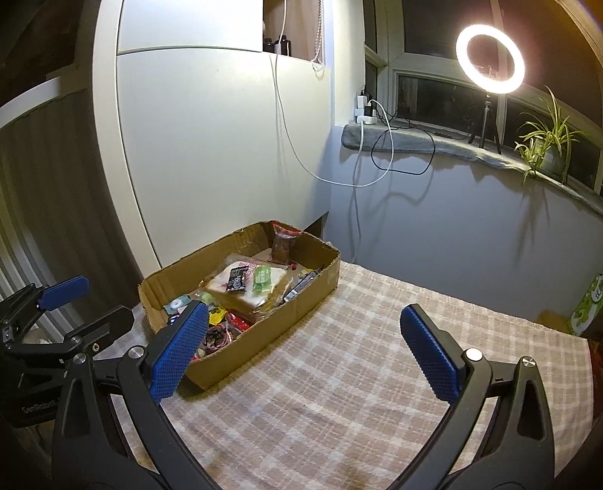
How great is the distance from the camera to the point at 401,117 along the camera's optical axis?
1210 mm

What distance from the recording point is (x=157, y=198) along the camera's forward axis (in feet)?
1.051

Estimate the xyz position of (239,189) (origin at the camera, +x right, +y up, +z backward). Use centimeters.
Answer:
(-13.6, 10.4, -47.7)

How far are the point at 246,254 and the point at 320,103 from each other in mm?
506

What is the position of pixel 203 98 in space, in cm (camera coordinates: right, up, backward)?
(-17.3, 24.3, -32.5)

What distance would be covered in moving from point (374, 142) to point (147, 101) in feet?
2.019

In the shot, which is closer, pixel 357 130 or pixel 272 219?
pixel 272 219

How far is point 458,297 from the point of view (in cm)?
69.6

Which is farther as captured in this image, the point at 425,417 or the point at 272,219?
the point at 272,219

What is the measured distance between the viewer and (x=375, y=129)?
0.632m

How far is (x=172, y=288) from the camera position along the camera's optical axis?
0.312 metres

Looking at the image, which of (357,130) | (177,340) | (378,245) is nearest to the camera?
(177,340)

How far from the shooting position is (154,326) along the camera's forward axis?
0.217 meters

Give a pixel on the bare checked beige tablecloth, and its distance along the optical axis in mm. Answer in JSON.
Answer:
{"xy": [358, 339], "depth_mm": 275}

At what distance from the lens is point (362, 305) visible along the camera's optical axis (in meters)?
0.325

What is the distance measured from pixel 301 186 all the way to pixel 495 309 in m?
0.836

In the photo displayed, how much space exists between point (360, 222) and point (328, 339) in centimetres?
60.4

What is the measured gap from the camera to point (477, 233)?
1.902 ft
